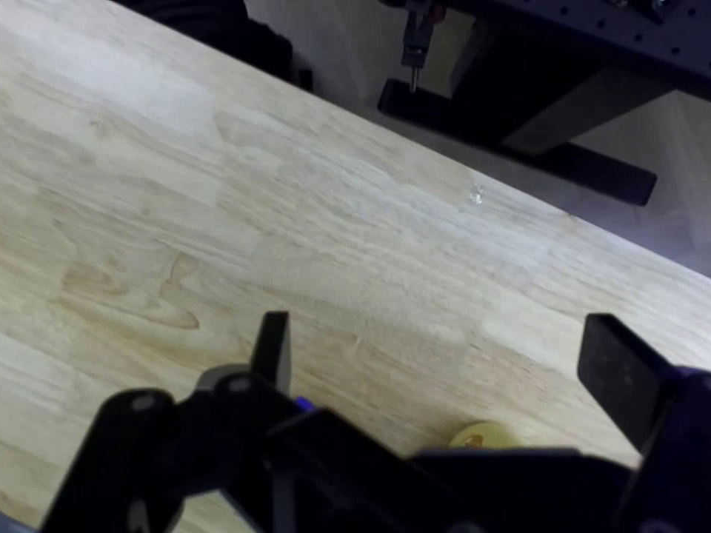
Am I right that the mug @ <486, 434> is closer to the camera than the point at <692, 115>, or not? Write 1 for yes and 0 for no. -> 1
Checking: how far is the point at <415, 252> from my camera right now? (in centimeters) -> 52 cm
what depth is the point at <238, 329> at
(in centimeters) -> 53 cm
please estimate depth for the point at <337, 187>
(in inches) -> 21 in
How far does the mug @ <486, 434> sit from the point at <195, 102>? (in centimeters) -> 42 cm
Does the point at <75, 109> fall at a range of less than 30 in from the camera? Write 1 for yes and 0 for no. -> 1
